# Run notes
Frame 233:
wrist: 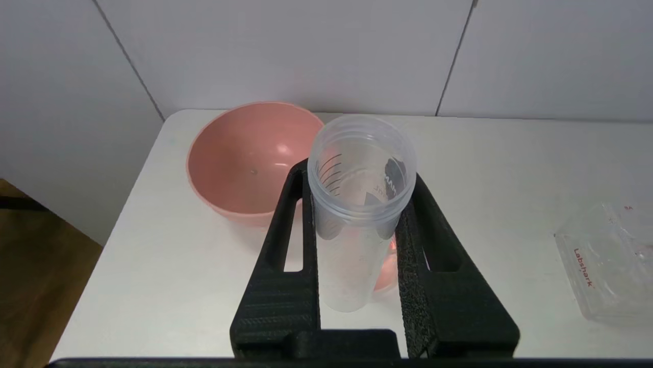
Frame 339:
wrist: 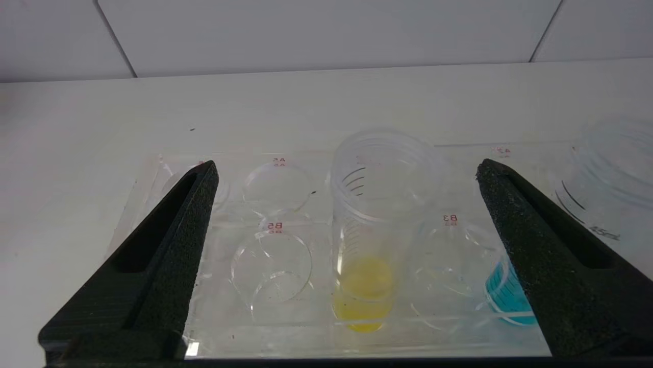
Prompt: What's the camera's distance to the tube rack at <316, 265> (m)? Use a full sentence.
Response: Along the camera's viewing axis, the tube rack at <316, 265> is 0.201 m out.

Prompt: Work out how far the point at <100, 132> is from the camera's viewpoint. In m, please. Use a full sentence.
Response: The estimated depth of the point at <100, 132> from the camera is 0.280 m.

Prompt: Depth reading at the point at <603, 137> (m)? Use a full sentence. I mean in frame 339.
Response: The camera sees the point at <603, 137> at a depth of 0.270 m.

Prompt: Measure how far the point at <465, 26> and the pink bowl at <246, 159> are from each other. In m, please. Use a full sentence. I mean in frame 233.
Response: Between the point at <465, 26> and the pink bowl at <246, 159>, the distance is 0.290 m.

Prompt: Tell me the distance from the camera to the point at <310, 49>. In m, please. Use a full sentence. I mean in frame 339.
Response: Relative to the camera, the point at <310, 49> sits at a depth of 0.314 m.

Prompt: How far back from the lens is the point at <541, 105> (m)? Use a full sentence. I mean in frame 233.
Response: The depth of the point at <541, 105> is 0.434 m.

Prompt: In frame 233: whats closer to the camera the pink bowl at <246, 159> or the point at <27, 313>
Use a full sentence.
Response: Between the pink bowl at <246, 159> and the point at <27, 313>, the one closer to the camera is the pink bowl at <246, 159>.

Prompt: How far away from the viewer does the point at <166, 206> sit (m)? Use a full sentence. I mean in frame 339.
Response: Looking through the camera, the point at <166, 206> is about 0.092 m away.

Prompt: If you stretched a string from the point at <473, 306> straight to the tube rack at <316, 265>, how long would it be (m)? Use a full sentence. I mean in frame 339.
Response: The tube rack at <316, 265> lies at a distance from the point at <473, 306> of about 0.093 m.

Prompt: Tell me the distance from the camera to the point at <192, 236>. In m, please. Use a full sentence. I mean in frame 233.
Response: In camera coordinates, the point at <192, 236> has a depth of 0.373 m.

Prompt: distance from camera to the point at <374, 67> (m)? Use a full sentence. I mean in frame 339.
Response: The point at <374, 67> sits 0.332 m from the camera.

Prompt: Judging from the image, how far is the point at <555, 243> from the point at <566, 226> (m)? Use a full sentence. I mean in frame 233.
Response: From the point at <555, 243> to the point at <566, 226> it is 0.023 m.

